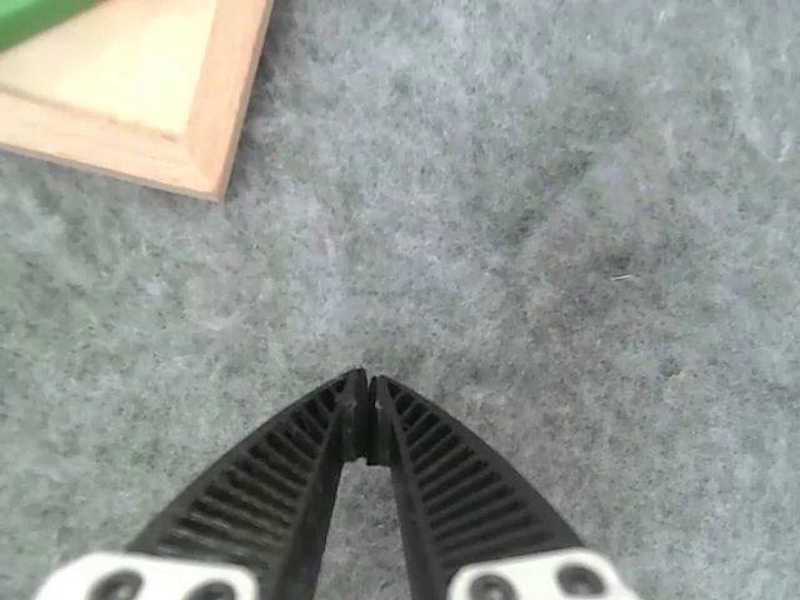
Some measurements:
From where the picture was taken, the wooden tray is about 12.4cm away.
